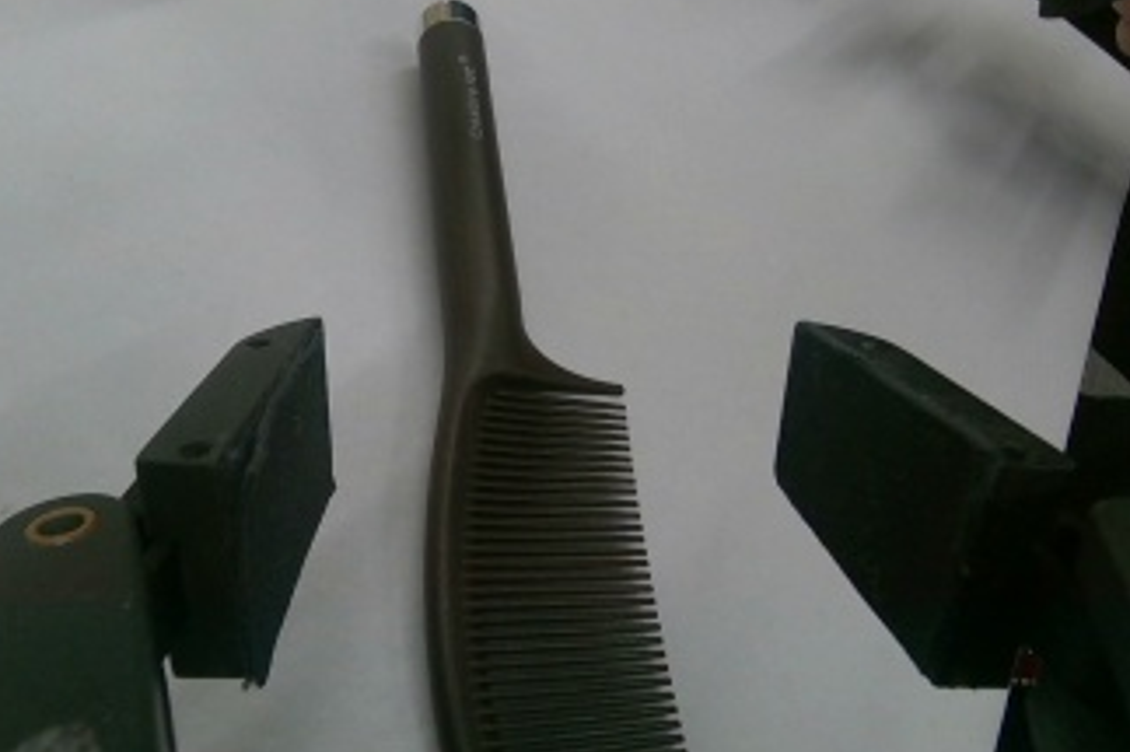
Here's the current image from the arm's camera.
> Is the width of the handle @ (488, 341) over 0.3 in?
yes
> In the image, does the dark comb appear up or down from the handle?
down
